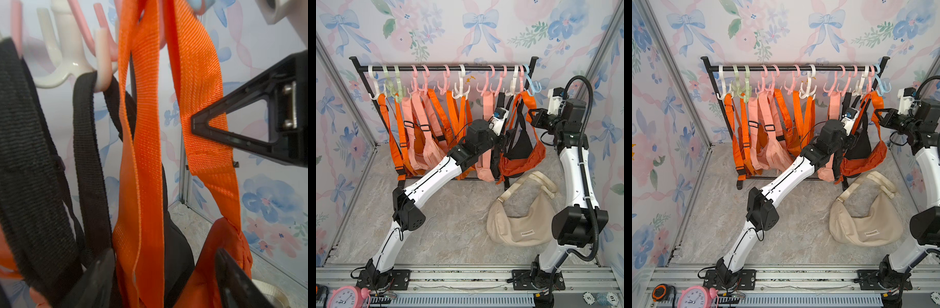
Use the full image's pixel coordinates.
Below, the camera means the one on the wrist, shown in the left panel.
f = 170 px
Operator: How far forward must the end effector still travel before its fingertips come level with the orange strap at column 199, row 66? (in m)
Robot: about 0.078 meters
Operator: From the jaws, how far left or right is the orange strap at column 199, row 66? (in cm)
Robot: right 2.5 centimeters
